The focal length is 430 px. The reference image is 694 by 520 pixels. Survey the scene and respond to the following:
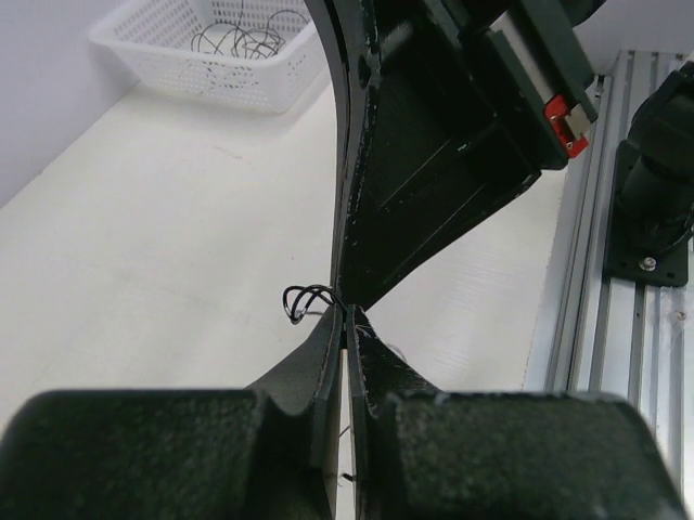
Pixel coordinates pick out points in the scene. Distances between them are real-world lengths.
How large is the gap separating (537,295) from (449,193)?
31.6cm

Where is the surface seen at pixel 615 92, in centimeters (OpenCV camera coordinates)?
(36.3, -23.8, 57.3)

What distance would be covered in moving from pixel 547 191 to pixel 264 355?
36.5 cm

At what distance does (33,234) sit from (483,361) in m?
0.576

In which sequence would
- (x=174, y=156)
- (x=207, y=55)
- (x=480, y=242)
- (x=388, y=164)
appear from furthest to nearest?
(x=174, y=156), (x=207, y=55), (x=480, y=242), (x=388, y=164)

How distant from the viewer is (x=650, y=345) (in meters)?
0.376

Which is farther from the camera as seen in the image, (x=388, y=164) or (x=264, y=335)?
(x=264, y=335)

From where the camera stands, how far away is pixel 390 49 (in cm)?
12.2

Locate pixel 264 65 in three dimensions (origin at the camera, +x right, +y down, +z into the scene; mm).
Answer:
(-106, -251, 528)

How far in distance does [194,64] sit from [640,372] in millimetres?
637

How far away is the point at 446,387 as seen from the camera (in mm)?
377

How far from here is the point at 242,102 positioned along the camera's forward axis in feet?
2.105

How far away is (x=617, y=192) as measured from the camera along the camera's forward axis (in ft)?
1.505

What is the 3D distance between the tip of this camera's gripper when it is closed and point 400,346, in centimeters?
26.5

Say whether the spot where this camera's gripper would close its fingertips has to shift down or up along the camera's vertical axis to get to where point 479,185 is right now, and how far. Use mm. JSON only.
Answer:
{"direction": "up", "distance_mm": 45}

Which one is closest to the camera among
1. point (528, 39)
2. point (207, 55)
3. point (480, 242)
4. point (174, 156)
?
point (528, 39)

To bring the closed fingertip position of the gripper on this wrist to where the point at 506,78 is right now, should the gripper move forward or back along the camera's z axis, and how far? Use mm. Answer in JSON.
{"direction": "back", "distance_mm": 29}

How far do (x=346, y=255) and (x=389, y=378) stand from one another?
67 mm

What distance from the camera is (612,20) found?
0.592 metres

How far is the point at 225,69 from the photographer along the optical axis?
0.569 meters

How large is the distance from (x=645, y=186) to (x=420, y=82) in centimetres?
38.3

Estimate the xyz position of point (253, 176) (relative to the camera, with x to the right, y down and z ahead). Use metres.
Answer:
(-0.127, -0.120, 0.562)

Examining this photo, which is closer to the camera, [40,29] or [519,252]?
[519,252]

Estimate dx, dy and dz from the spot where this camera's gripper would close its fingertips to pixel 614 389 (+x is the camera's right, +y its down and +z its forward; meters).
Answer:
(0.228, 0.087, 0.209)

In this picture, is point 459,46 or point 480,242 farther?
point 480,242

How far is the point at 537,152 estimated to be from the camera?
0.134 metres

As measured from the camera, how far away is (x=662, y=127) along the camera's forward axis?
355mm
